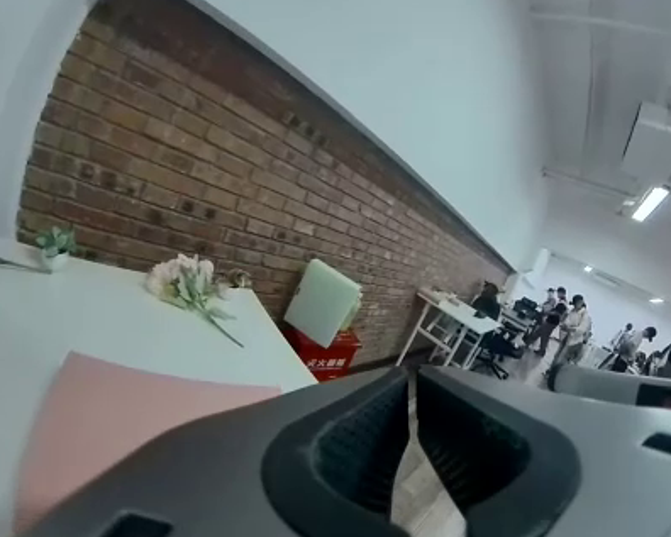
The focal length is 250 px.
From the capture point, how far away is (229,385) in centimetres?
39.5

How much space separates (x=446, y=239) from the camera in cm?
189.6

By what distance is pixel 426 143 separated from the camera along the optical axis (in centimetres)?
109.3

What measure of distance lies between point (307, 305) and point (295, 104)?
797mm

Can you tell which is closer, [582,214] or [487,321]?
[487,321]

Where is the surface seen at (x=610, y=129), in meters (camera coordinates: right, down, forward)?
(2.869, -1.517, 1.493)

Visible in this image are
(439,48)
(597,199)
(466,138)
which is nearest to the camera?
(439,48)

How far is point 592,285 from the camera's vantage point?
319.8 cm

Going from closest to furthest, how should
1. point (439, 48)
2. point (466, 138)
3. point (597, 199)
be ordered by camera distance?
point (439, 48) < point (466, 138) < point (597, 199)

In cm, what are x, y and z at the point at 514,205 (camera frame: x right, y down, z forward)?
(190.6, -67.8, 226.9)

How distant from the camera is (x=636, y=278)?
2410mm

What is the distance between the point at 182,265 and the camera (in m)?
0.626

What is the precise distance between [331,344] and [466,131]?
1.391 meters

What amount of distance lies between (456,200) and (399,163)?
1.929 ft

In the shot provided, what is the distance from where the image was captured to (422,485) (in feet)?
3.544

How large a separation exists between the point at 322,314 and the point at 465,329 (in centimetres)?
114.1

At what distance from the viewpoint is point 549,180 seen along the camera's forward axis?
296.4 cm

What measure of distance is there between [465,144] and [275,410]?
1.633 metres

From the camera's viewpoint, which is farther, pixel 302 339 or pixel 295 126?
pixel 302 339

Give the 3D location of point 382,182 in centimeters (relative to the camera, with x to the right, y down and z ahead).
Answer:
(22.2, -43.6, 123.4)

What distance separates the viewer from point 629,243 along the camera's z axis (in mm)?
2380

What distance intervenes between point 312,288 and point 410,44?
1.093 m
